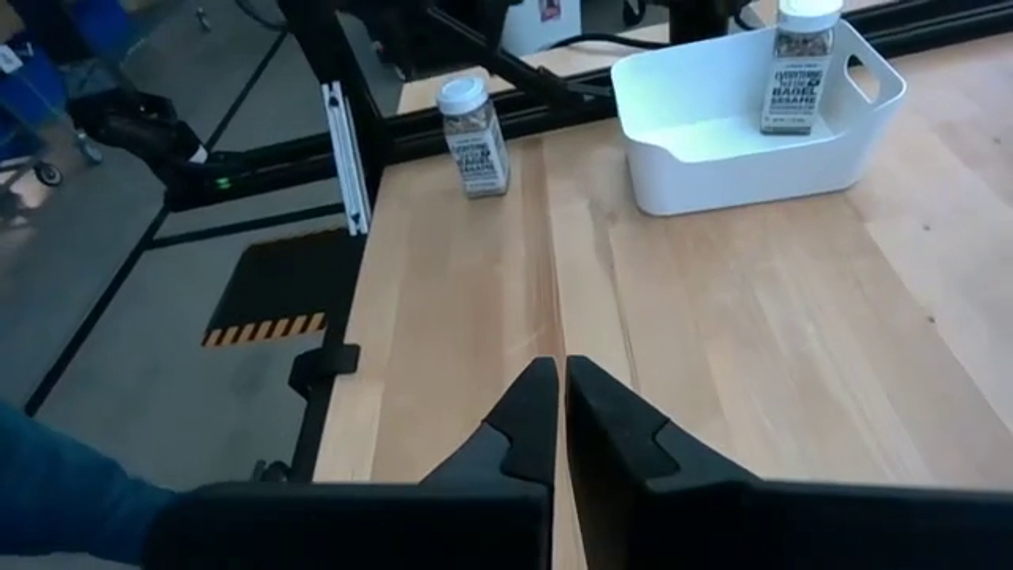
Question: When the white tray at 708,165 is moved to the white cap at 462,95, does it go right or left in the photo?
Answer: left

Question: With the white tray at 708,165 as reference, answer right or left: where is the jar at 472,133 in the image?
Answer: left

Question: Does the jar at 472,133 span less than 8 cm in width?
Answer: yes

